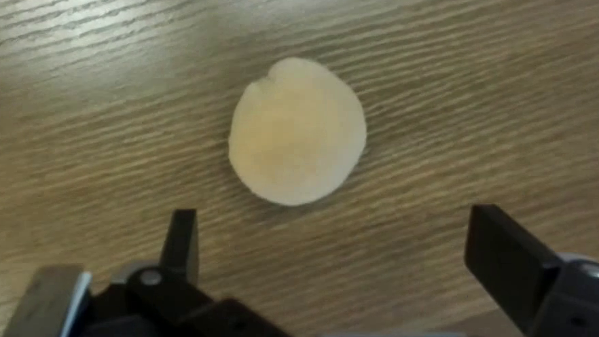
the cookie grasp width - 0.05 m
camera depth of the cookie - 0.20 m
